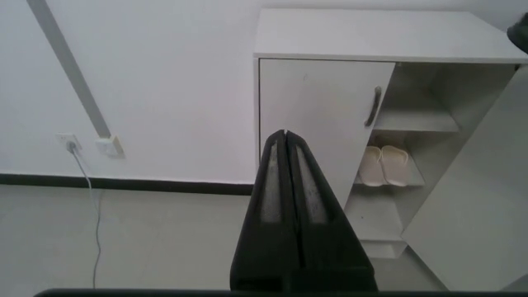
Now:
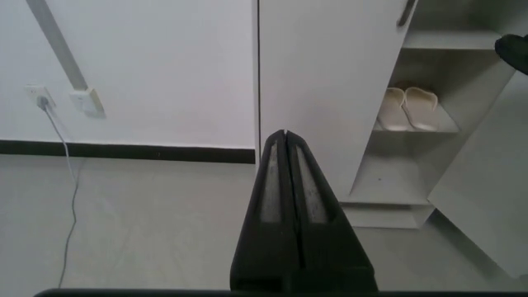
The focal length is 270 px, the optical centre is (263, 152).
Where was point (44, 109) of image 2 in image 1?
[72, 152]
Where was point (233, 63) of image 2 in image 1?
[237, 119]
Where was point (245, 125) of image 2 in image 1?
[247, 166]
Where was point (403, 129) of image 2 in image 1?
[378, 185]
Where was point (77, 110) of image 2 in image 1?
[100, 153]
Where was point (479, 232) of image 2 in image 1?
[440, 269]
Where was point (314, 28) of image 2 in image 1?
[302, 127]
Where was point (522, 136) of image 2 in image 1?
[466, 201]
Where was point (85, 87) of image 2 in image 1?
[108, 135]
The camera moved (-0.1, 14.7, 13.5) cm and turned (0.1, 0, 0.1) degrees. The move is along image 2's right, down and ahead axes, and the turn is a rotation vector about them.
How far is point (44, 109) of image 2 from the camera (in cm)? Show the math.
In image 1: (72, 152)
Lens distortion: small
Corrected for the turn = (72, 152) rotated by (-0.1, 0, -0.1) degrees = (72, 153)
Shift in y = 153 - 109 = 44 px
Pixels from centre = 153 - 152 = 1 px
Depth = (focal length * move down - pixels from centre * move ahead) / shift = (270 * 14.7 - 1 * 13.5) / 44 = (3969 - 13.5) / 44 = 3955.5 / 44 = 89.9 cm
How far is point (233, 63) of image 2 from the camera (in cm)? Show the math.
In image 1: (237, 119)
Lens distortion: small
Corrected for the turn = (237, 119) rotated by (-0.1, 0, -0.1) degrees = (237, 120)
Shift in y = 120 - 63 = 57 px
Pixels from centre = 120 - 152 = -32 px
Depth = (focal length * move down - pixels from centre * move ahead) / shift = (270 * 14.7 - (-32) * 13.5) / 57 = (3969 - (-432)) / 57 = 4401 / 57 = 77.2 cm
